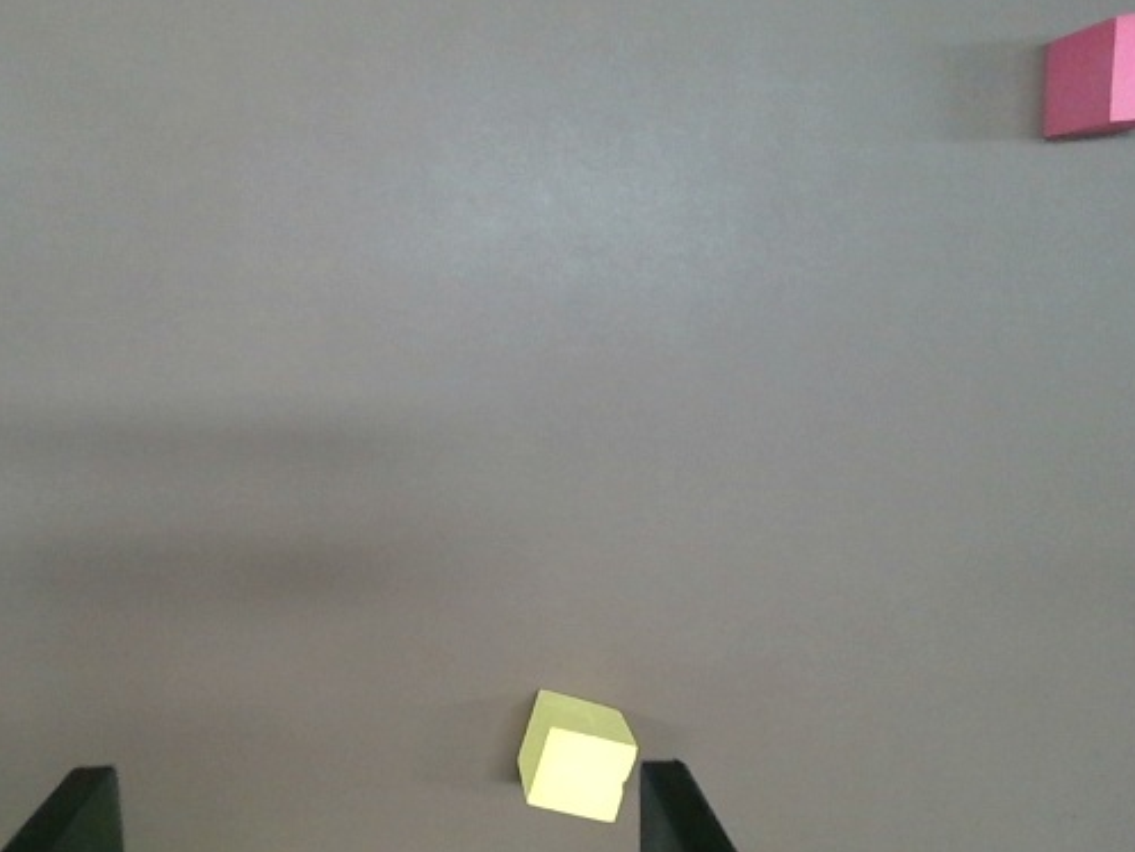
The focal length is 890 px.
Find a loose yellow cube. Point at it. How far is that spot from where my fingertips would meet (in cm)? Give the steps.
Where the fingertips would meet: at (382, 777), depth ≈ 16.4 cm
Loose yellow cube: at (577, 755), depth ≈ 59.1 cm
Forward = object depth - fingertip depth = 59.1 - 16.4 = 42.7 cm
Right of the fingertips ≈ 10.3 cm
Down from the fingertips ≈ 14.1 cm
Distance = √(forward² + right² + down²) = √(42.7² + 10.3² + 14.1²) = 46.1 cm
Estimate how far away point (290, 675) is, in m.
0.639
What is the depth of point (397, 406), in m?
0.604
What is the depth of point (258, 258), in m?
0.584
